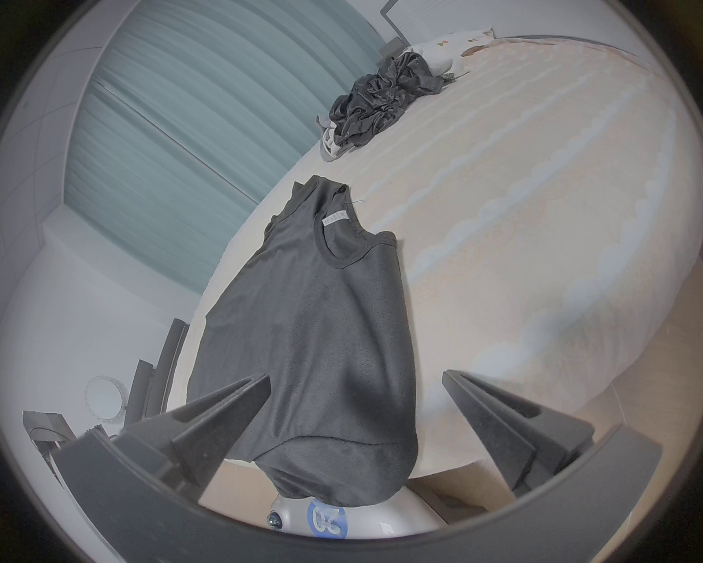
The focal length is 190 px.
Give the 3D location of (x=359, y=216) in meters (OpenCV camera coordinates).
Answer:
(0.009, -0.079, 0.221)

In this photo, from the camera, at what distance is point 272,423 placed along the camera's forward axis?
0.461ft

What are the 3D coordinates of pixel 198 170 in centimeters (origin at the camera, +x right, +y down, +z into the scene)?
(-132.6, -96.2, 120.9)

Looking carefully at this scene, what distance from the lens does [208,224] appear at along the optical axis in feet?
5.17

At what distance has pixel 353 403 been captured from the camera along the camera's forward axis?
105 millimetres

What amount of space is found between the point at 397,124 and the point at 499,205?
0.34 m

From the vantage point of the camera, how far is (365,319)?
0.13 m

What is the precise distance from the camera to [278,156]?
4.348 feet

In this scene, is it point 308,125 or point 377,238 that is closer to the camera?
point 377,238

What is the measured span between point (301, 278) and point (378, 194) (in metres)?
0.14

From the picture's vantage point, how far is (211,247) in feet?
5.79

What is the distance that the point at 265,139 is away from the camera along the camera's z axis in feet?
3.95

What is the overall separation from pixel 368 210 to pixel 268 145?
160.2 centimetres

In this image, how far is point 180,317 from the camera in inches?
71.95

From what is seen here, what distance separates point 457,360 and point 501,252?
0.07 m

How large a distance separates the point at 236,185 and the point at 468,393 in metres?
1.93

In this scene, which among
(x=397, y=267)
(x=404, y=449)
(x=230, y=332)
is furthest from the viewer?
(x=230, y=332)

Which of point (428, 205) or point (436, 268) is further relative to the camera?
point (428, 205)

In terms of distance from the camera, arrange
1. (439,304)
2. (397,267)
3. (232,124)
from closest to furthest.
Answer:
(439,304) → (397,267) → (232,124)

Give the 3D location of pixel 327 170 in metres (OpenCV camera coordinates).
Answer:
(-0.062, -0.283, 0.437)

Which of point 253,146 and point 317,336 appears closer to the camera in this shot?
point 317,336

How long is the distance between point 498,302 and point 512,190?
0.290 feet

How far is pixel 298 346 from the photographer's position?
0.17m
